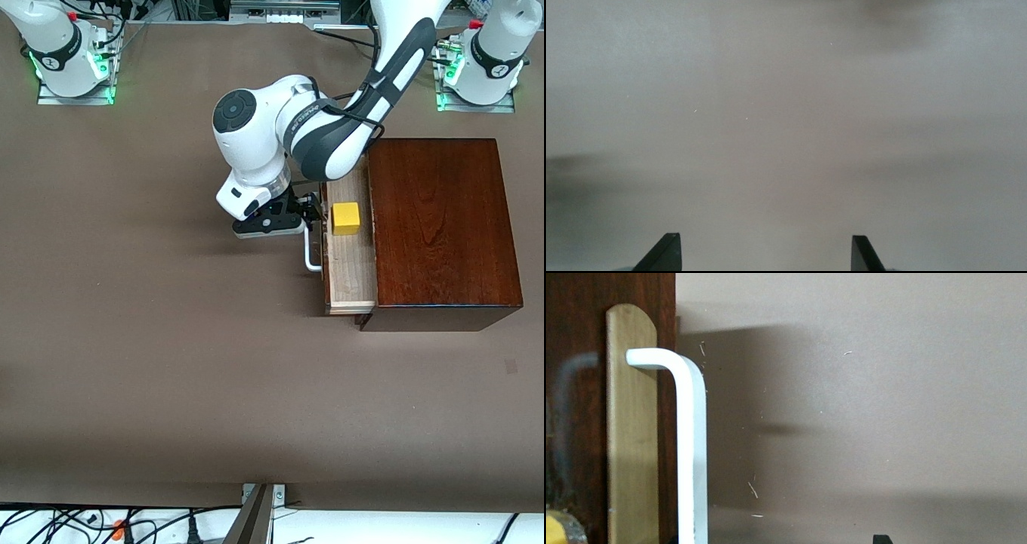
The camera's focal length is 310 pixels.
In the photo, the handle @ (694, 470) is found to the left of the gripper.
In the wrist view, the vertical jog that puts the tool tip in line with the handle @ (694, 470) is 47 mm up.
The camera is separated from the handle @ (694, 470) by 127 mm.
